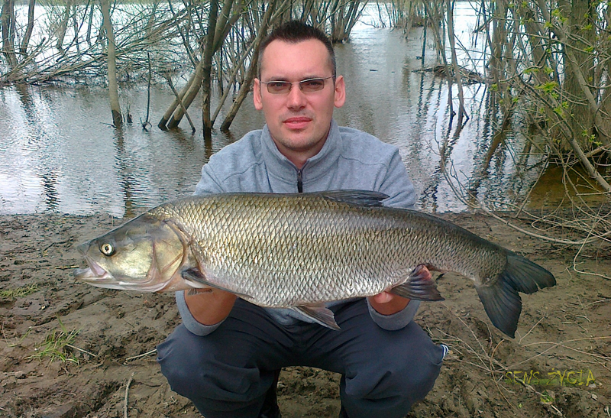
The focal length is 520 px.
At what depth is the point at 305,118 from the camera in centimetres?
243

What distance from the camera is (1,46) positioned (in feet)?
42.2

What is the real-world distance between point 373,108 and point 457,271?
27.8 feet

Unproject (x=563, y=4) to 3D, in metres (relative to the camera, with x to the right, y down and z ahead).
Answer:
(2.57, -2.04, 5.20)

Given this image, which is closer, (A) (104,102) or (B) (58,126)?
(B) (58,126)

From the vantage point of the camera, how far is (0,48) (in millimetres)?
12453

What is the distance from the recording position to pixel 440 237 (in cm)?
208

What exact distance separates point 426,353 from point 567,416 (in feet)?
2.59

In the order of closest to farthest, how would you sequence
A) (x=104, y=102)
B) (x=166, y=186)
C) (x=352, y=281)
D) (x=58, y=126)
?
(x=352, y=281) < (x=166, y=186) < (x=58, y=126) < (x=104, y=102)

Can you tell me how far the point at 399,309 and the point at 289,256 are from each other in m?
0.52

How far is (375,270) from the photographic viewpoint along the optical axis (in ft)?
6.75

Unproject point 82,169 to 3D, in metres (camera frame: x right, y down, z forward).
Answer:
(-2.80, -0.50, 6.55)

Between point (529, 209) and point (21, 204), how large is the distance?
5026mm

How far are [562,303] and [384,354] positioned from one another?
5.47 feet

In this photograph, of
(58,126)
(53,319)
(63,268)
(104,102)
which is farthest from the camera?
(104,102)

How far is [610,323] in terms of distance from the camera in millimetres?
2986

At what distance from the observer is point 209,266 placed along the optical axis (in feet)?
6.50

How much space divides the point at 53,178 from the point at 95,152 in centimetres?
120

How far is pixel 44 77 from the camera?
12156 mm

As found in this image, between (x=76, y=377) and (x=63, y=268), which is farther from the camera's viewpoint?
(x=63, y=268)

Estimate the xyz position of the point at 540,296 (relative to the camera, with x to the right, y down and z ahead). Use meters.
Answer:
(1.50, 0.56, 3.34)

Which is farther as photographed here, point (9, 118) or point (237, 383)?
point (9, 118)

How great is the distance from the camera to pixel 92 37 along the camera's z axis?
39.9 feet
